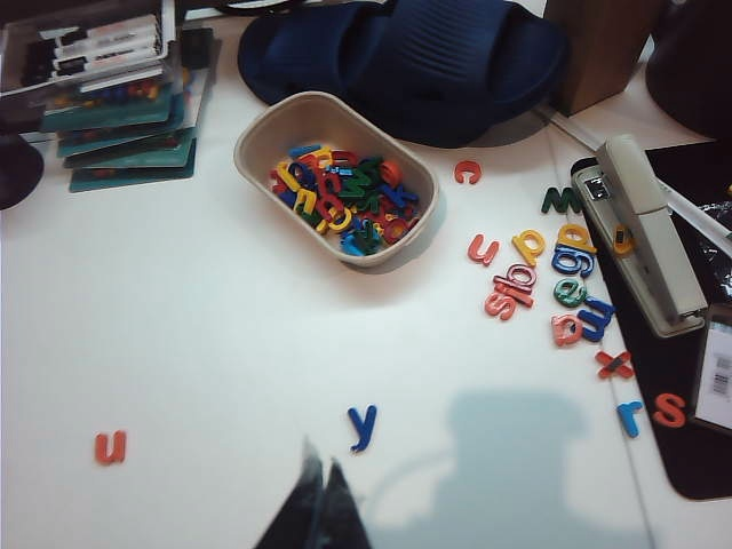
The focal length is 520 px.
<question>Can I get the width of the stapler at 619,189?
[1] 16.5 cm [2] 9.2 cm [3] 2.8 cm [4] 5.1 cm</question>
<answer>4</answer>
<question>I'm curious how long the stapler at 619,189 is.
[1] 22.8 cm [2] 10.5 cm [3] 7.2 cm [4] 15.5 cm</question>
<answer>4</answer>
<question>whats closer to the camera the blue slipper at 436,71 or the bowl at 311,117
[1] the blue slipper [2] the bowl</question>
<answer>1</answer>
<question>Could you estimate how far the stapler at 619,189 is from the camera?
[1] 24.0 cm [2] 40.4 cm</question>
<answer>2</answer>
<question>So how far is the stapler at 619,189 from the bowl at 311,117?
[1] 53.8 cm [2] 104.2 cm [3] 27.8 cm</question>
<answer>3</answer>
